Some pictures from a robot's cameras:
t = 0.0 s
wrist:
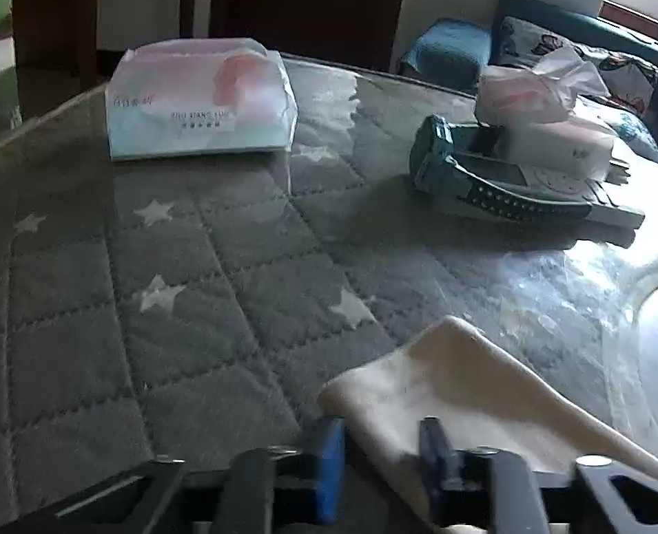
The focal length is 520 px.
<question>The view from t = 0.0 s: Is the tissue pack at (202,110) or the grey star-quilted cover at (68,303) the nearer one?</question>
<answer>The grey star-quilted cover</answer>
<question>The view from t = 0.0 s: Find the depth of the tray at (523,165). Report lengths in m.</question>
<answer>0.355 m</answer>
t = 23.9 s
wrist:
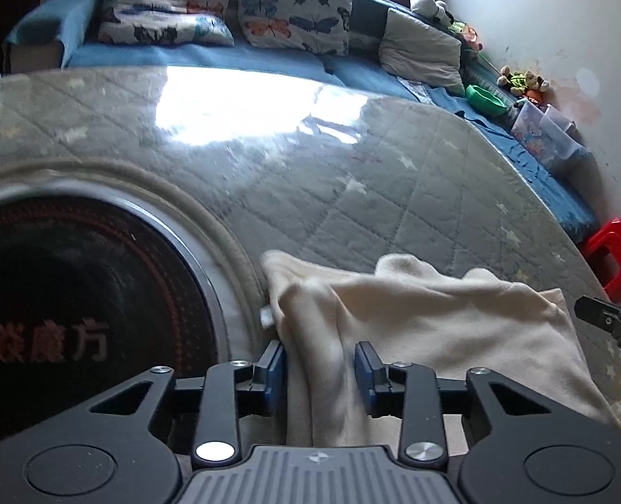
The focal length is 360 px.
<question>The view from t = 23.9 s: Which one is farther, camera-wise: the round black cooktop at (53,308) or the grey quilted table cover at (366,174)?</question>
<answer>The grey quilted table cover</answer>
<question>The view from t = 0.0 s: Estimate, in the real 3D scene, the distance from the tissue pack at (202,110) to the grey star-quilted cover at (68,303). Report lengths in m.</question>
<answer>0.156 m</answer>
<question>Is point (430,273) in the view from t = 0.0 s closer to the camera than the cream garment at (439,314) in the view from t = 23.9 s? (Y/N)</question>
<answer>N</answer>
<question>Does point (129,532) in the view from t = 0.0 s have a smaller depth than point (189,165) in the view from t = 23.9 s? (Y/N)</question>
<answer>Y</answer>
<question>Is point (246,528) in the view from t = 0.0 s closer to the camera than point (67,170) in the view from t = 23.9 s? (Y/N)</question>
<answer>Y</answer>
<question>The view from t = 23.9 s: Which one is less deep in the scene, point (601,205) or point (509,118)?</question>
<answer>Point (601,205)</answer>
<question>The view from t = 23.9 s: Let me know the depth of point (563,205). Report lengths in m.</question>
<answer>1.407 m</answer>
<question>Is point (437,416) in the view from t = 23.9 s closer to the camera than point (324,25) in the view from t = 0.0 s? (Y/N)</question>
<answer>Y</answer>
